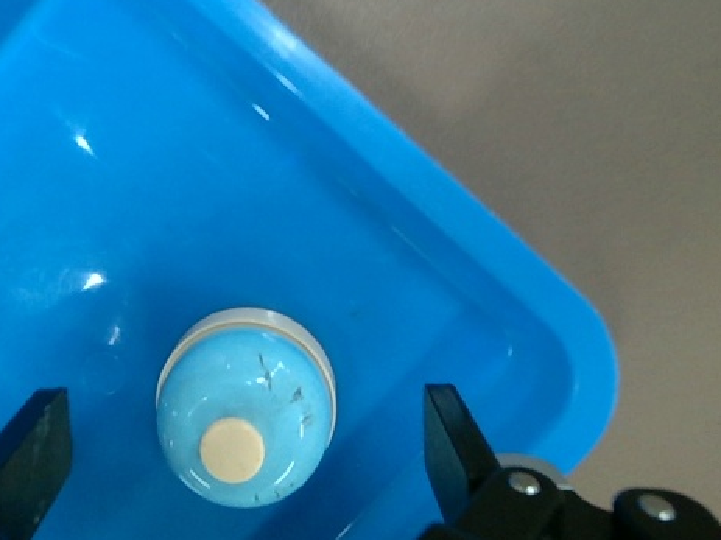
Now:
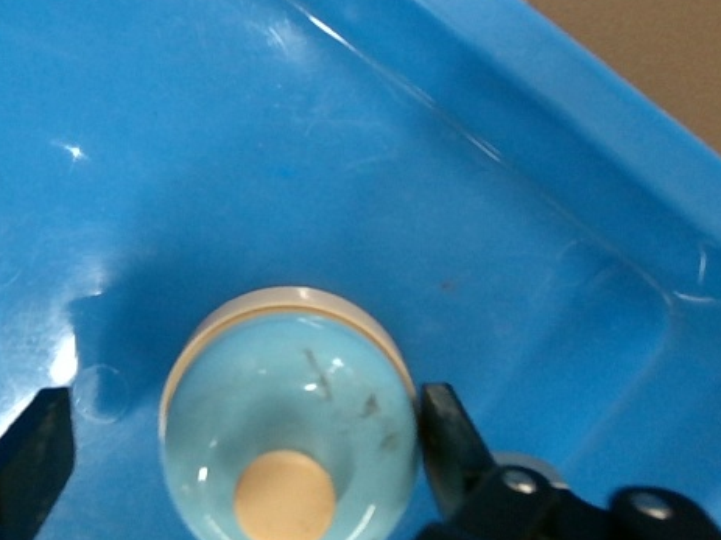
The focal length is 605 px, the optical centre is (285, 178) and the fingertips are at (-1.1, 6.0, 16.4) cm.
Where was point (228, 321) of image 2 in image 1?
[208, 329]
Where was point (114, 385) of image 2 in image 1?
[115, 367]
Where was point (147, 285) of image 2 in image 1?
[151, 298]
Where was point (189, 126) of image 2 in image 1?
[186, 190]
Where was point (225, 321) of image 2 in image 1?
[206, 329]
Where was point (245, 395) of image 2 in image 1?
[214, 381]
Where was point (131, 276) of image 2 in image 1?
[142, 290]
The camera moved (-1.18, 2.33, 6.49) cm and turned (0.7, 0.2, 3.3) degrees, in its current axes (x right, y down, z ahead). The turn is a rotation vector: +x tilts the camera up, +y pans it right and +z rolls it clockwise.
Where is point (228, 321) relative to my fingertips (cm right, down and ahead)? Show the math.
In image 1: (208, 329)
Lens distortion: small, but the point shifts too little to triangulate reliably
Depth ≈ 14.8 cm
Right of the camera = (x − centre x) × depth / focal length = (228 − 285) × 14.8 / 605 = -1.4 cm
Down from the camera = (y − centre y) × depth / focal length = (321 − 178) × 14.8 / 605 = 3.5 cm
Offset = (right, down, depth) − fingertips = (-1.4, 3.5, 14.8) − (-1.1, 6.0, 16.4) = (-0.3, -2.5, -1.6) cm
Would closing now pinch that exact spot? no
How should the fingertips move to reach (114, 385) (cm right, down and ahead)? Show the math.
In image 1: (115, 367)
Lens distortion: small
Without the rotation = (115, 367) rotated by (-0.7, -0.2, -3.3) degrees = (123, 385)
Parallax in x = 123 − 114 = 9 px, too small to triangulate
Depth ≈ 16.3 cm
Right of the camera = (x − centre x) × depth / focal length = (114 − 285) × 16.3 / 605 = -4.6 cm
Down from the camera = (y − centre y) × depth / focal length = (385 − 178) × 16.3 / 605 = 5.6 cm
Offset = (right, down, depth) − fingertips = (-4.6, 5.6, 16.3) − (-1.1, 6.0, 16.4) = (-3.5, -0.4, -0.1) cm
Would closing now pinch that exact spot? maybe
